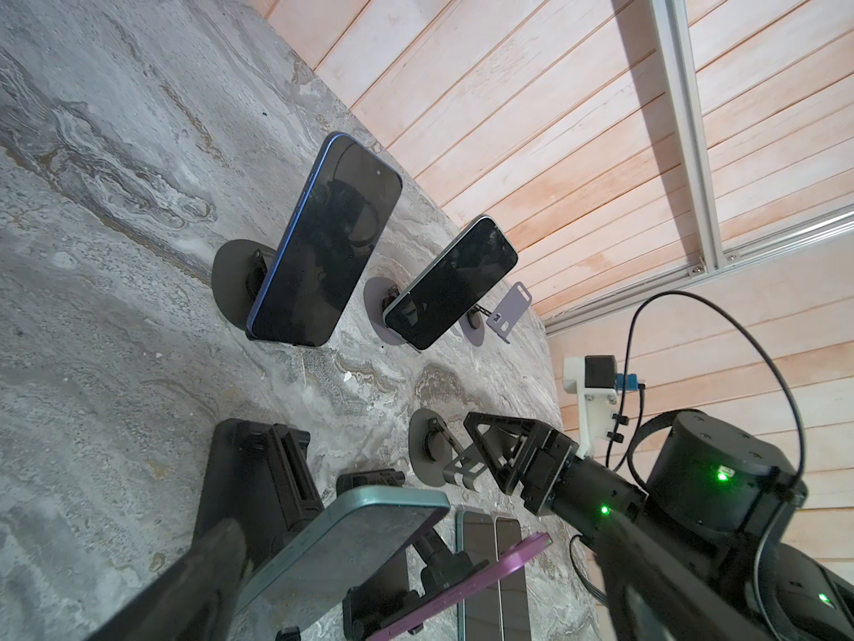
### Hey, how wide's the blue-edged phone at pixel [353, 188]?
6.4 cm

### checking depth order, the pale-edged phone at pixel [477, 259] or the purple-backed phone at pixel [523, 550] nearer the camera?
the purple-backed phone

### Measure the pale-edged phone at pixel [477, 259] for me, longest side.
13.9 cm

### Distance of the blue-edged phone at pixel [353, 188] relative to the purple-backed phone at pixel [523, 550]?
24.1 cm

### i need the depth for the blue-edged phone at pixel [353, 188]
24.2 cm

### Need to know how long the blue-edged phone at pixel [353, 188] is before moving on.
14.0 cm

